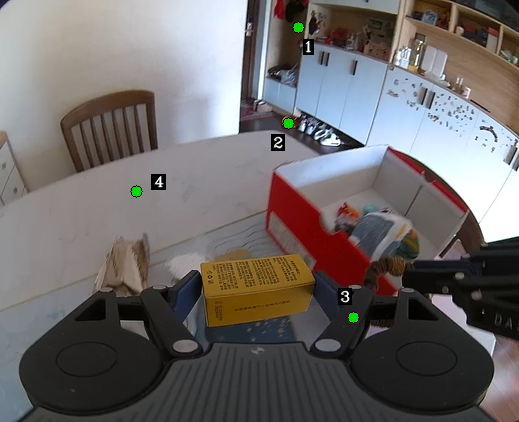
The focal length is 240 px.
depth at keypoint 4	42.4cm
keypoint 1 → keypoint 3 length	326.1cm
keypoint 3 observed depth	7.5cm
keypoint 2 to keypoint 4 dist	240.4cm
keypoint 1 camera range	228.1cm
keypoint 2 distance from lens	254.0cm
